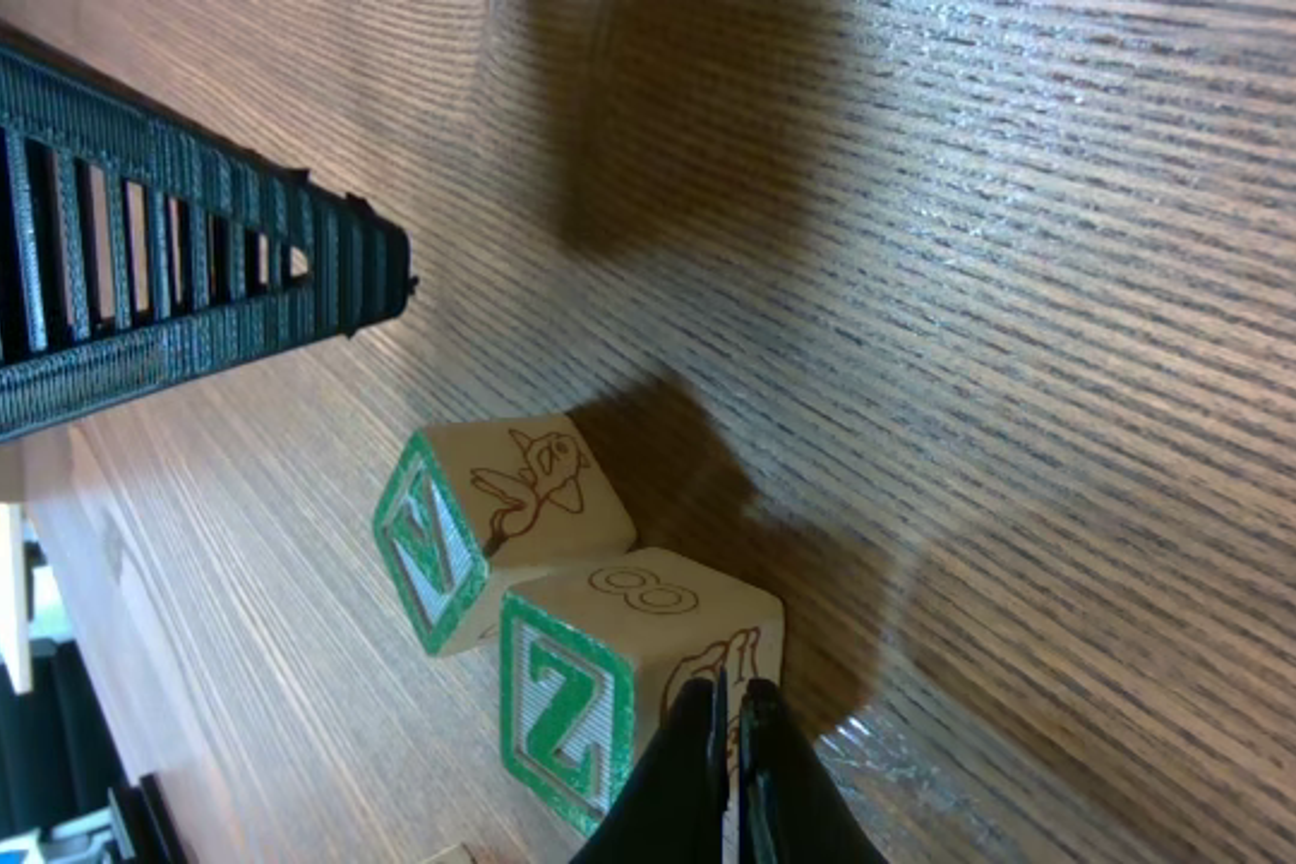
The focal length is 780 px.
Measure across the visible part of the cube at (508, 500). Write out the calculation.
Real size ≈ 4.1 cm
Edges: (389, 573), (587, 452)
Size in the image = sqrt((587 - 389)^2 + (573 - 452)^2) = 232 px
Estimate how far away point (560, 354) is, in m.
0.146
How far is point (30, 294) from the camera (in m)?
0.105
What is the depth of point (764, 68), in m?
0.110
